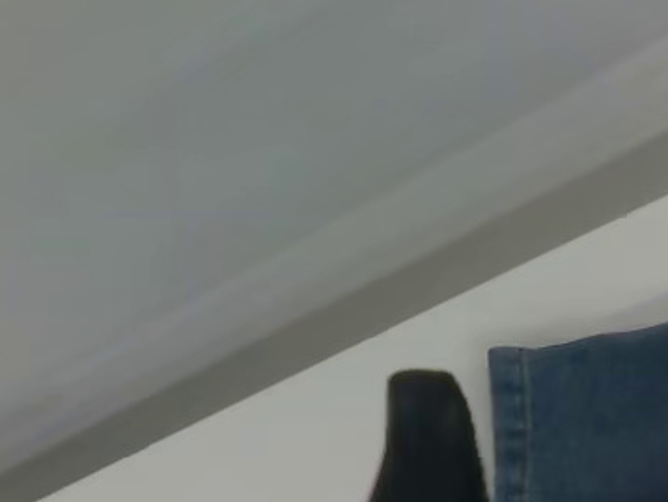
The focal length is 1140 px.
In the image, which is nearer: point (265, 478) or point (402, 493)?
point (402, 493)

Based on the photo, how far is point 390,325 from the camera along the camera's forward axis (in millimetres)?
617

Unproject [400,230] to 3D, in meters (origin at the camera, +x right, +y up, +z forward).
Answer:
(0.036, 0.011, 0.618)

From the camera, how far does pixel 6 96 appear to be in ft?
1.332

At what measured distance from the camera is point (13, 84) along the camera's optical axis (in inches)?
15.85

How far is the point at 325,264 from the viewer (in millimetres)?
622

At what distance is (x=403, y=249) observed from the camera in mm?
627

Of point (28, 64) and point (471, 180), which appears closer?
point (28, 64)

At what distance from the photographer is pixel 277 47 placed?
17.22 inches

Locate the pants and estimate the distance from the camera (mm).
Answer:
(661, 469), 535 mm

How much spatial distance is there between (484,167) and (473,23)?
133 mm

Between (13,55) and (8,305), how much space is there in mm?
183

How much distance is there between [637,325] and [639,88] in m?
0.119

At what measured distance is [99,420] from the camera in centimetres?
66.1

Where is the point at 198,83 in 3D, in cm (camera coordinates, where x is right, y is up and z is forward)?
(-5.3, 6.5, 44.0)

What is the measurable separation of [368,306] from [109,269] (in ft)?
0.501

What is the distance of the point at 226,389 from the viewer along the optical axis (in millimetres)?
640

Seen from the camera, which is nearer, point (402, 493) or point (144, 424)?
point (402, 493)
